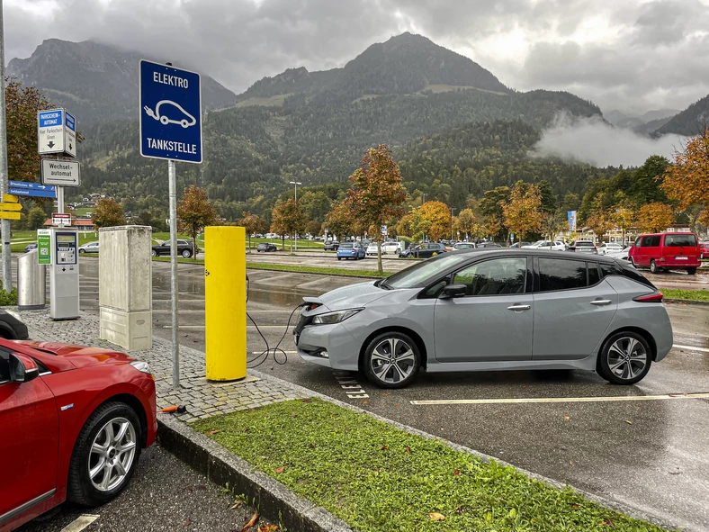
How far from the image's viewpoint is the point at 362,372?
19.0ft

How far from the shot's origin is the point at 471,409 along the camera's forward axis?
185 inches

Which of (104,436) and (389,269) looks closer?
(104,436)

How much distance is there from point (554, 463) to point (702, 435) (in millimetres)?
1728

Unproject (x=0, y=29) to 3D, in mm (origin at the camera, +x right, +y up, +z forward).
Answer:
(-9490, 6342, 11898)

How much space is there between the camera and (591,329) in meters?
5.38

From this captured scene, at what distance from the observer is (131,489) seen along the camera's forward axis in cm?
316

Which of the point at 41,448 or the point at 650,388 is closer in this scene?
the point at 41,448

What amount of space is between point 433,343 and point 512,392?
1131mm

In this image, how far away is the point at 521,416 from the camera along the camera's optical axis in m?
4.52

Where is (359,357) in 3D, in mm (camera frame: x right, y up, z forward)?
(58, -1075, 5199)

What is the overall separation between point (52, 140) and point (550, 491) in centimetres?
1214

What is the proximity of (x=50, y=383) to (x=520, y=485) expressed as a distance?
2.95 m

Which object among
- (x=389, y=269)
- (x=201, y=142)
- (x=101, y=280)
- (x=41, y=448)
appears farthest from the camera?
(x=389, y=269)

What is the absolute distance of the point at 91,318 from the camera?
938 cm

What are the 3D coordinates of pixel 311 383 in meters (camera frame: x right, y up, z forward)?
(-0.53, -1.46, 5.54)

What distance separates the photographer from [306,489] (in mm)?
2789

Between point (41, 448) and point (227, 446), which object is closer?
point (41, 448)

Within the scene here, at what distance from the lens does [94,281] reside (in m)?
18.8

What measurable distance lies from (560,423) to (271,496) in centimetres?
299

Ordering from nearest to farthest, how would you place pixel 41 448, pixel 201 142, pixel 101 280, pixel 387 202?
pixel 41 448 → pixel 201 142 → pixel 101 280 → pixel 387 202

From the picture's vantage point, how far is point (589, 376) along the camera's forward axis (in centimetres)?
597

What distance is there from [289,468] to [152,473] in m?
1.15
